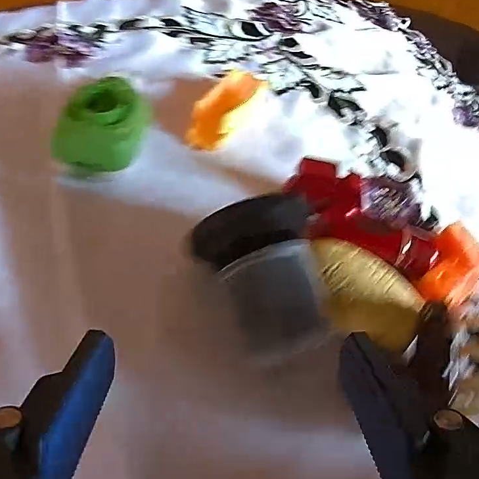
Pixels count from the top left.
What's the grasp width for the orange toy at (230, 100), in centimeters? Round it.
Somewhere near 3 cm.
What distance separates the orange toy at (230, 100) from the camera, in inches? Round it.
Depth: 10 in.
